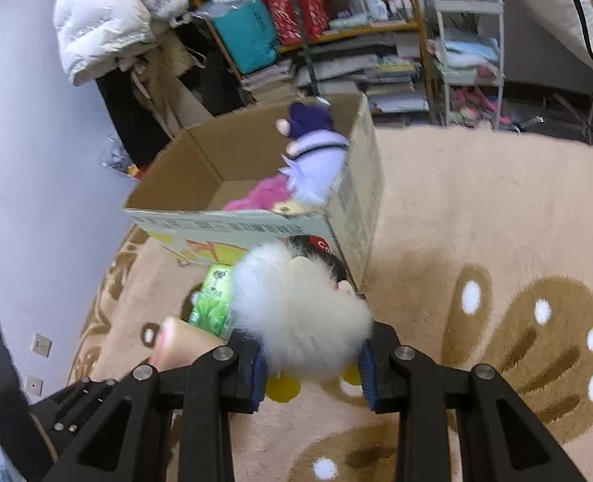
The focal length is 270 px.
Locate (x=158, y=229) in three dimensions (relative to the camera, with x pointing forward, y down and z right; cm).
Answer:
(25.5, -1.1, -14.2)

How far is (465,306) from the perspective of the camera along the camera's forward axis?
189mm

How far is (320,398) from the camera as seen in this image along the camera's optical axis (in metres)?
0.20

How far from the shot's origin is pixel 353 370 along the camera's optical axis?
9.4 centimetres

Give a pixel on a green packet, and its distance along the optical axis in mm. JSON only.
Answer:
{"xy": [214, 302], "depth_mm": 224}

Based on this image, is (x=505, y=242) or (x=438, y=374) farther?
(x=505, y=242)

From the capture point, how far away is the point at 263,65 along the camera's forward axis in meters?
0.80

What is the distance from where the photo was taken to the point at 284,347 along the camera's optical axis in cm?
8.9

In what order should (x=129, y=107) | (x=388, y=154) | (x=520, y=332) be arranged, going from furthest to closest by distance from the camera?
(x=129, y=107), (x=388, y=154), (x=520, y=332)

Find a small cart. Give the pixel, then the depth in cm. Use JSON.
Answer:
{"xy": [469, 51], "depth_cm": 50.2}

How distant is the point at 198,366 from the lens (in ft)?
0.24

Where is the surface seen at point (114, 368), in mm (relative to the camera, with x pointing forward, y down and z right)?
(286, 179, -257)

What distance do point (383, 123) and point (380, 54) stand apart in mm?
272

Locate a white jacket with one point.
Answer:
(104, 7)

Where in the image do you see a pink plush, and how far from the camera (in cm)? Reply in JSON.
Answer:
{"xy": [258, 199], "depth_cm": 28.0}

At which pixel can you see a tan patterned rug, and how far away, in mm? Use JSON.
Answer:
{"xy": [513, 227], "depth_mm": 201}

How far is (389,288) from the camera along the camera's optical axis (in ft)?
0.74

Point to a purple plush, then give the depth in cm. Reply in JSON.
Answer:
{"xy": [315, 161], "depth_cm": 19.0}

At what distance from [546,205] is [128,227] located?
143.3cm

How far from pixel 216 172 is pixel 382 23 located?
2.425 feet

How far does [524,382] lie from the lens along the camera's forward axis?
0.13m

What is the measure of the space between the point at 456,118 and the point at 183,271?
919mm

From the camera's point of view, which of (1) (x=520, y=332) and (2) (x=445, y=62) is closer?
(1) (x=520, y=332)
